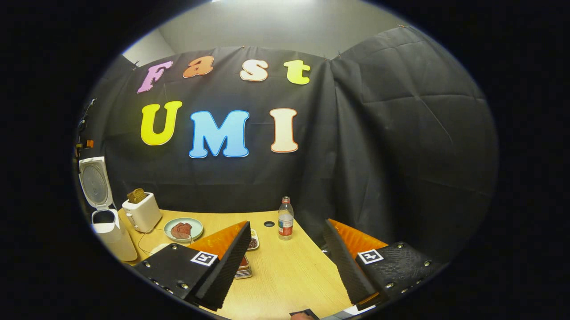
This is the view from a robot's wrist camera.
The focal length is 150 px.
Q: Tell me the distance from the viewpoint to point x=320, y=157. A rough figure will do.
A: 87 centimetres
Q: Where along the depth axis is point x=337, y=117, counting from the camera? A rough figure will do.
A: 86 centimetres
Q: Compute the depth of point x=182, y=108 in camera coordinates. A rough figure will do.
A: 64 centimetres
